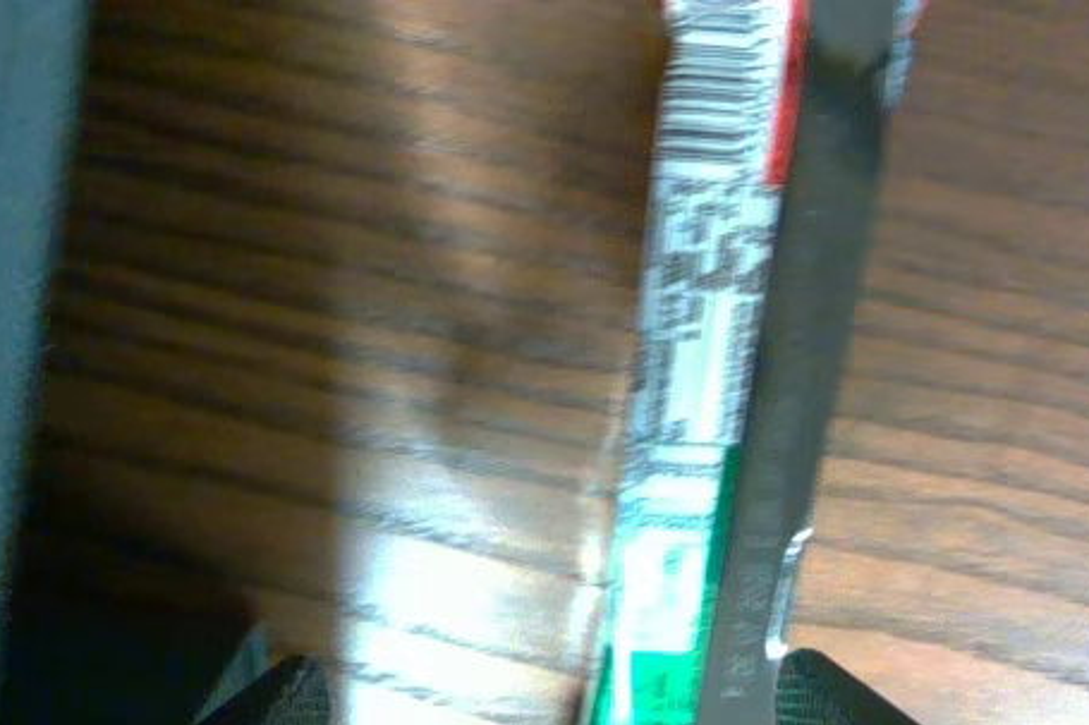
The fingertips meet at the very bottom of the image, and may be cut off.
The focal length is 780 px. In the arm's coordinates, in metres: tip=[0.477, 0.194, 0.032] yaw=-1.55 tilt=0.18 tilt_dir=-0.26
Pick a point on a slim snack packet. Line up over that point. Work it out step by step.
Slim snack packet: pixel (783, 72)
Where the gripper would land: (530, 572)
Offset right in the picture ≈ 0.031 m
Offset up in the picture ≈ 0.075 m
Picture right, in the arm's axes = (cos(yaw), sin(yaw)) = (cos(-1.55), sin(-1.55)) = (0.021, -1.000)
Picture up, in the arm's axes = (-sin(yaw), cos(yaw)) = (1.000, 0.021)
Move = offset right × picture right + offset up × picture up = 0.031 × (0.021, -1.000) + 0.075 × (1.000, 0.021) = (0.076, -0.029) m
Goal = tip + move = (0.477, 0.194) + (0.076, -0.029) = (0.553, 0.165) m
Distance to move = √(0.076² + (-0.029)²) = 0.081 m
Lined up before the move (within 0.02 m)? 0.081 ≥ 0.02, so no
